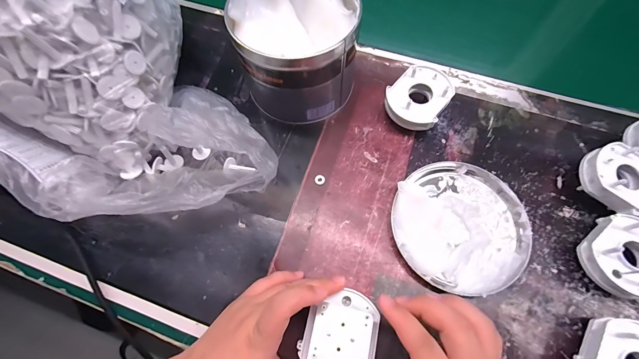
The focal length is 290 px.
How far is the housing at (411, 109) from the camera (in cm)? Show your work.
Edge pixels: (385, 93), (455, 93)
Actual size ≈ 7.9 cm
Apparent size = 455 − 385 = 70 px
Depth = focal length × actual size ÷ apparent size = 290 × 7.9 ÷ 70 = 32.7 cm
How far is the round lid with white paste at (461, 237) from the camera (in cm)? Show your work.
Edge pixels: (391, 229), (531, 229)
Actual size ≈ 13.6 cm
Apparent size = 531 − 391 = 140 px
Depth = focal length × actual size ÷ apparent size = 290 × 13.6 ÷ 140 = 28.2 cm
